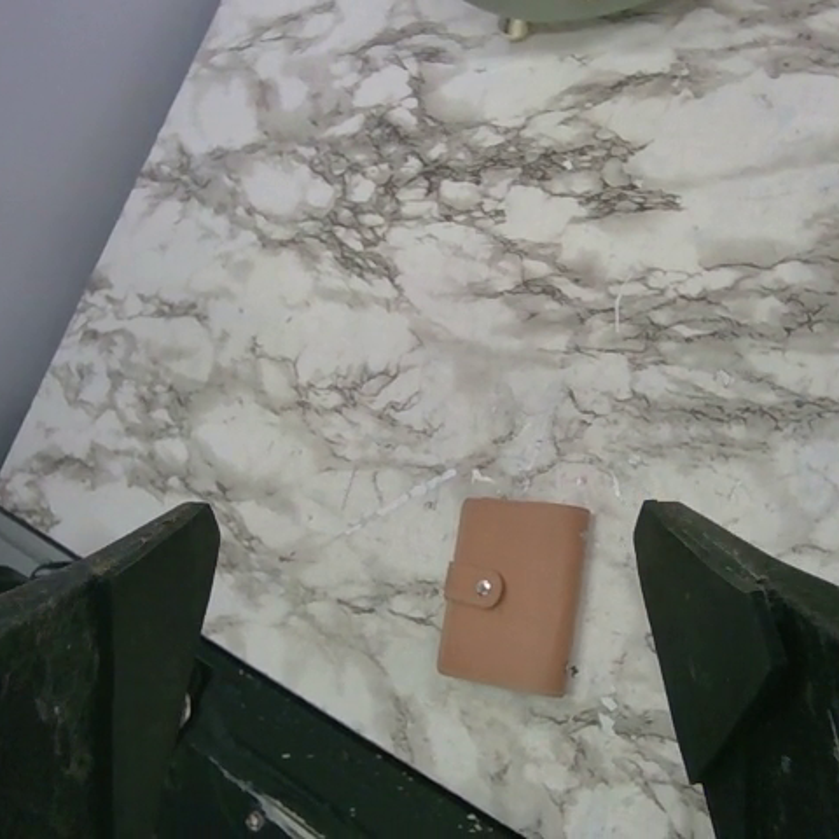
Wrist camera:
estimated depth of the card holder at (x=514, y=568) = 43 cm
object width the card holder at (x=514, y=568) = 8 cm
